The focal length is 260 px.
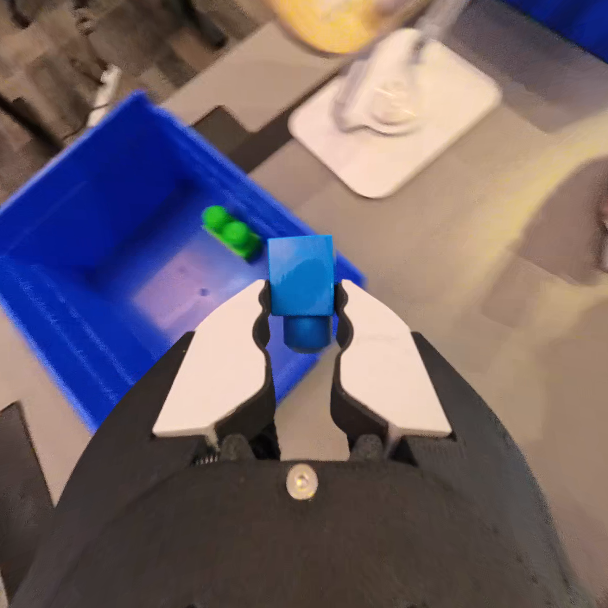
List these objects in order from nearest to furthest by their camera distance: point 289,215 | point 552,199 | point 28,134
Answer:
1. point 289,215
2. point 552,199
3. point 28,134

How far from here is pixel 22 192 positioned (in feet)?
0.748

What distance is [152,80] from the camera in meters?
1.382

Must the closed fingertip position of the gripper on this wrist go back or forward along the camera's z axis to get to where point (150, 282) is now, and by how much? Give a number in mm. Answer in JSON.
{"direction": "forward", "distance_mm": 168}

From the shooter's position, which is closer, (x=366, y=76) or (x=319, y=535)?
(x=319, y=535)

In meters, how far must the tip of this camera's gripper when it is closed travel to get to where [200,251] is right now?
0.219

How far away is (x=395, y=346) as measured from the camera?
0.086 metres

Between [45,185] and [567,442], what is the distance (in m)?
0.543

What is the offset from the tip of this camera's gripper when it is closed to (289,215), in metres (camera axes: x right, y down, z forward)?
(-0.011, -0.060, 0.059)

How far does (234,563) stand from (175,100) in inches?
19.51

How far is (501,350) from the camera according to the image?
0.262 m

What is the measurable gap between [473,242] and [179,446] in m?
0.332

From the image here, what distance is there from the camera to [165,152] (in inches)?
11.45

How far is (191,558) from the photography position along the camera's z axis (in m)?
0.040

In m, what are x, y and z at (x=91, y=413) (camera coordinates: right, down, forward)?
(-0.157, 0.081, 0.189)

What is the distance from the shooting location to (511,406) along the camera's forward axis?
0.823ft

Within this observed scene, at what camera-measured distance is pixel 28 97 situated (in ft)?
4.698

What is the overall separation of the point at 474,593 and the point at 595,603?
0.355 metres

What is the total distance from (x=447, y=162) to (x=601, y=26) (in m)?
0.230

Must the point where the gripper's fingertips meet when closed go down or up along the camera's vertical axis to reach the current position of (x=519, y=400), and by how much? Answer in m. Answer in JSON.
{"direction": "down", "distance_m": 0.105}

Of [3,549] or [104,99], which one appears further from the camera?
[104,99]

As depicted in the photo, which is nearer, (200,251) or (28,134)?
(200,251)

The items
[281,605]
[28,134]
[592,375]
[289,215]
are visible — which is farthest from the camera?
[28,134]

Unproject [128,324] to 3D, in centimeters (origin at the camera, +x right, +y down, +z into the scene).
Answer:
(-20.8, 2.4, 30.3)

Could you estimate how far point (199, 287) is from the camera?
30.4 centimetres

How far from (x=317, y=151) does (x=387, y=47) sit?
18.2cm

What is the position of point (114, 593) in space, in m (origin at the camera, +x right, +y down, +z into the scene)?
(-0.028, 0.042, 0.037)
